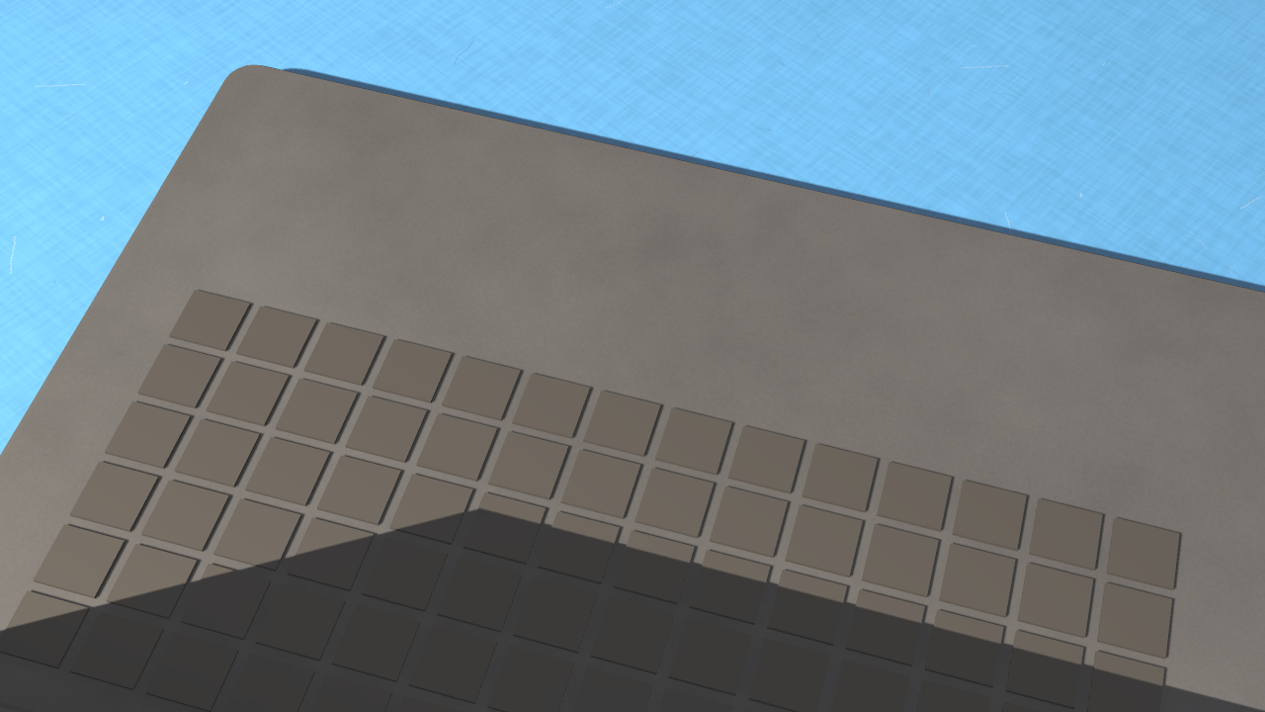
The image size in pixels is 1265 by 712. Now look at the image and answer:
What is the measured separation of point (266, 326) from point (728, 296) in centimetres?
12.4

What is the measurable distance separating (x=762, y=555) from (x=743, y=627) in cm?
2.0

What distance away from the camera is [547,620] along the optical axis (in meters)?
0.408

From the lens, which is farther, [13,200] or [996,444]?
[13,200]

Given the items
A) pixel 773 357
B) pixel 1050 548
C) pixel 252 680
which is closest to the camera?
pixel 252 680

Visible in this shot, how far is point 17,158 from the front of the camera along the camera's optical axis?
0.507 meters

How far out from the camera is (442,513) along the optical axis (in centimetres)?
42.5

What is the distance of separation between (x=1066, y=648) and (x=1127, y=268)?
0.398 ft

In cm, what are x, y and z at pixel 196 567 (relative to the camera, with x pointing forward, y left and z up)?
(41.5, 10.5, -5.1)

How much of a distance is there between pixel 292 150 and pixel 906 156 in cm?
18.1

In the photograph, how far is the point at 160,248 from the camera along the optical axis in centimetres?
47.3

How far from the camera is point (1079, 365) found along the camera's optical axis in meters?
0.457

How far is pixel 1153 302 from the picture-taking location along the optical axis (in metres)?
0.470

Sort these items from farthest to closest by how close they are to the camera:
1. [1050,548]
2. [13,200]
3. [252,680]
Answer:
1. [13,200]
2. [1050,548]
3. [252,680]

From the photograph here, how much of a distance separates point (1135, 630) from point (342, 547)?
0.191m

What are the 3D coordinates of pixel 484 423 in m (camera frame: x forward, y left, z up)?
(0.442, 0.038, -0.017)

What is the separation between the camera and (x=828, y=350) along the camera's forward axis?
0.458 metres

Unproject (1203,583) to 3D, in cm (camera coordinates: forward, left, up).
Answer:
(41.9, -13.9, -5.5)

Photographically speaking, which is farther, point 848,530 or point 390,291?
point 390,291

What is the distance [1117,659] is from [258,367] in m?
0.227

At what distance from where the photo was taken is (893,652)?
40.5 centimetres

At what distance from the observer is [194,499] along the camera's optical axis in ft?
1.395

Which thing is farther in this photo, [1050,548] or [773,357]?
[773,357]
